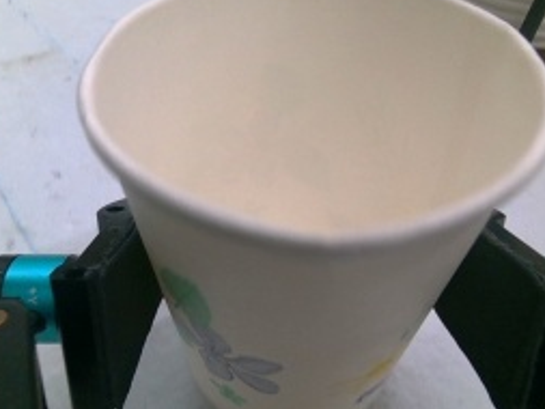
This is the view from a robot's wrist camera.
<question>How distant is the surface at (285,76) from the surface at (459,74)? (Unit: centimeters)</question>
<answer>3.2 cm</answer>
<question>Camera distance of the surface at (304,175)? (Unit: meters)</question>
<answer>0.103 m</answer>
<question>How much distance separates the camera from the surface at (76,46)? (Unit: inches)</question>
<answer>9.3 in</answer>
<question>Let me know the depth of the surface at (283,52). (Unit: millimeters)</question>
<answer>90 mm</answer>
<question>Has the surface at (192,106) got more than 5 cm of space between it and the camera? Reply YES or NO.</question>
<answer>YES</answer>
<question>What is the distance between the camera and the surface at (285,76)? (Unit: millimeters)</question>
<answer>93 mm</answer>
